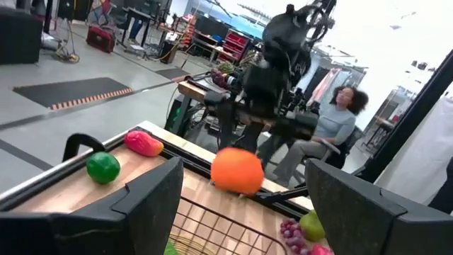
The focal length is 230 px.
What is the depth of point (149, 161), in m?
0.712
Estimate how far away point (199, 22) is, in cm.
503.4
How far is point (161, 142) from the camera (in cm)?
80.7
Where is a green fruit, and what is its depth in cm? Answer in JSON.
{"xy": [102, 163], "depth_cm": 53.6}
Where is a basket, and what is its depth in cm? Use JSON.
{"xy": [207, 234], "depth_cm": 54.6}
